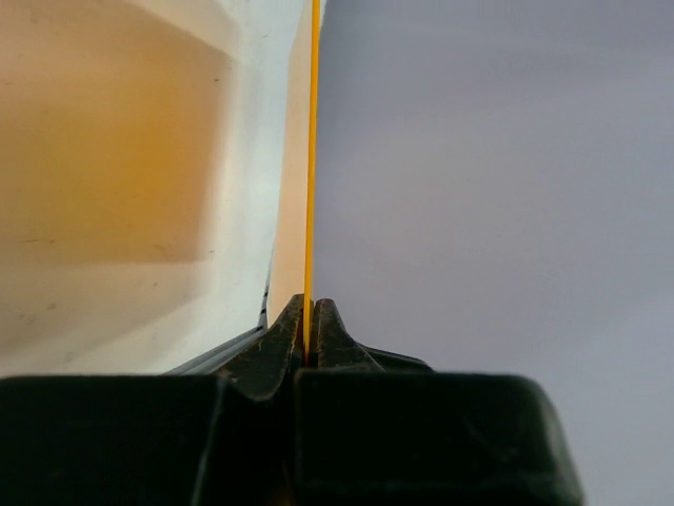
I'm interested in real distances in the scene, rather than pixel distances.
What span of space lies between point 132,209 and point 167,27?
0.479 feet

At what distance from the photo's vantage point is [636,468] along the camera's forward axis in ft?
1.785

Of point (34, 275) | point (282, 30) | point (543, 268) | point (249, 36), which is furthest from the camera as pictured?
point (543, 268)

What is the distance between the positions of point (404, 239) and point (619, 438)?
389 mm

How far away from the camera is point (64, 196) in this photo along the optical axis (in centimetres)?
27.9

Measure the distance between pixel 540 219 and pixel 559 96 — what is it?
0.518 ft

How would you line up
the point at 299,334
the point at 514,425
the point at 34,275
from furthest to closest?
the point at 34,275 > the point at 299,334 > the point at 514,425

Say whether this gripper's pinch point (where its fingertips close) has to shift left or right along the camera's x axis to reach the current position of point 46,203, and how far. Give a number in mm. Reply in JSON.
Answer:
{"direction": "left", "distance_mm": 180}

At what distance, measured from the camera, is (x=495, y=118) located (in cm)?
54.9

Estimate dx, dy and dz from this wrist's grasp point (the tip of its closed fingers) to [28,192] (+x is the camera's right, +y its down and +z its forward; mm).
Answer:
(-183, -57, 107)

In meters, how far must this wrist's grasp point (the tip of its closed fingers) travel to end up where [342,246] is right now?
0.486

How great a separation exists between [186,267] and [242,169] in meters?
0.131

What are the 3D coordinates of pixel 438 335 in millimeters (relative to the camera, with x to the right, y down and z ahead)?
(161, 115, 607)

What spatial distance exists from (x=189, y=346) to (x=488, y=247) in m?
0.410

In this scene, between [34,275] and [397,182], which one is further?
[397,182]

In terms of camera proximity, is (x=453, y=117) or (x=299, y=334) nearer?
(x=299, y=334)

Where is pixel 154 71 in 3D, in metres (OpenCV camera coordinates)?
(-0.137, -0.145, 0.321)

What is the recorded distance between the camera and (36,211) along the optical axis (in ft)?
0.866

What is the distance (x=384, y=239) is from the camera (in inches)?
24.17

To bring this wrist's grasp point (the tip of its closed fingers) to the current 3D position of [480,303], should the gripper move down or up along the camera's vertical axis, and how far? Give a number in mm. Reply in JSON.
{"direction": "down", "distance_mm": 48}

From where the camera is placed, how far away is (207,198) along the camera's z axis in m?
0.431

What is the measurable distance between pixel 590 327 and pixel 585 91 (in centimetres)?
30.3

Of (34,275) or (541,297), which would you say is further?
(541,297)

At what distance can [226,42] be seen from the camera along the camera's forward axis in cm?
39.1

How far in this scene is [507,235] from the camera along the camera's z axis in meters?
0.562

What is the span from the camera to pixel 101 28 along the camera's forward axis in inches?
10.67

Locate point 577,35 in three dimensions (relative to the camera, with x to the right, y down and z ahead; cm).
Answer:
(30.9, -27.6, 50.8)
